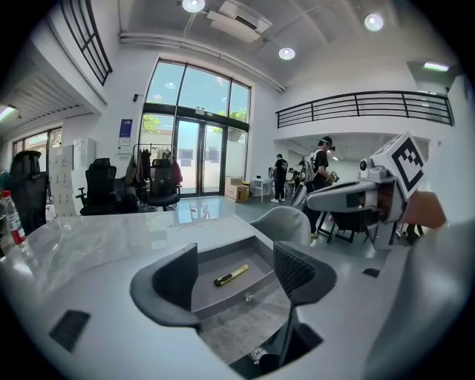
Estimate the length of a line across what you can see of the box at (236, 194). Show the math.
Actual size ≈ 74.3 cm
Edges: (225, 194), (248, 194)
Size in the image = 248 − 225 = 23 px
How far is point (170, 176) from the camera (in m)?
2.055
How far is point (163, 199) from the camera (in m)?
1.601
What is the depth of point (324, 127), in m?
2.732
